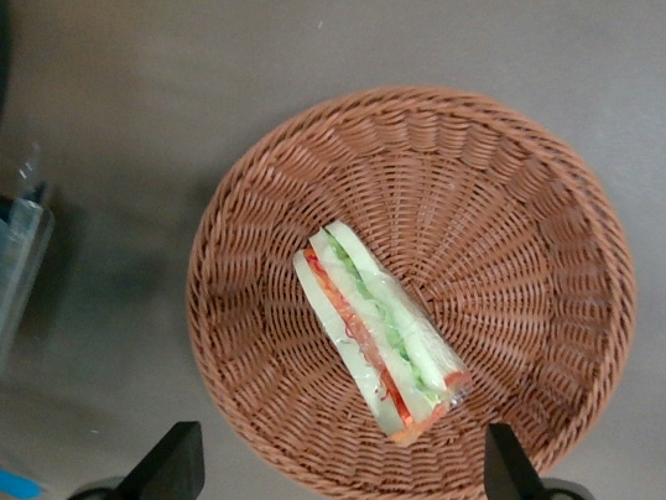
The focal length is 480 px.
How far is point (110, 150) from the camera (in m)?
0.356
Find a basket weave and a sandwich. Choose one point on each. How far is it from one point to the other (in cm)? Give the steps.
Basket weave: at (477, 208), depth: about 33.5 cm
Sandwich: at (411, 378), depth: about 25.7 cm
Difference in the image plane: about 11.4 cm
Depth difference = 33.5 - 25.7 = 7.8 cm
Distance = sqrt(difference in the image plane^2 + depth difference^2) = sqrt(11.4^2 + 7.8^2) = 13.8 cm
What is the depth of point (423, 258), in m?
0.345
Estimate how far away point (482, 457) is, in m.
0.355
